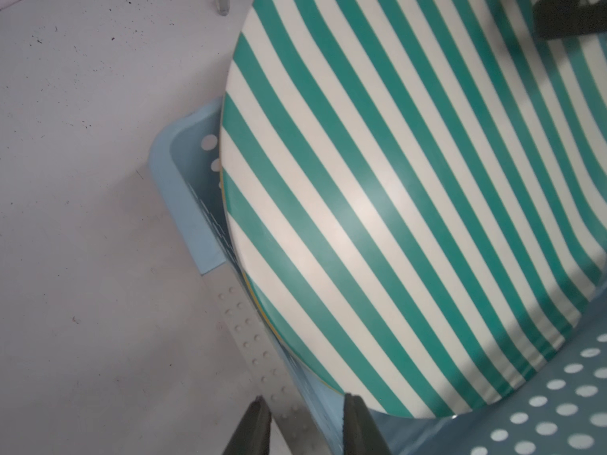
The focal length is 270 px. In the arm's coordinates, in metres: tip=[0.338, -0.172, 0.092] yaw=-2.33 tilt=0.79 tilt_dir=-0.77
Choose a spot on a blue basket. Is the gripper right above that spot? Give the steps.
Blue basket: at (483, 442)
Going straight down, the gripper lands at: (282, 401)
Offset right in the image ~ 0.109 m
Offset up in the image ~ -0.029 m
Image right, in the arm's axes = (cos(yaw), sin(yaw)) = (cos(-2.33), sin(-2.33)) = (-0.688, -0.725)
Image up, in the arm's axes = (-sin(yaw), cos(yaw)) = (0.725, -0.688)
Move = offset right * image right + offset up * image up = 0.109 * (-0.688, -0.725) + (-0.029) * (0.725, -0.688) = (-0.096, -0.059) m
New position = tip + move = (0.338, -0.172) + (-0.096, -0.059) = (0.242, -0.231) m
Distance to move = sqrt((-0.096)**2 + (-0.059)**2) = 0.113 m
Lined up (within 0.02 m)? 0.113 >= 0.02, so no
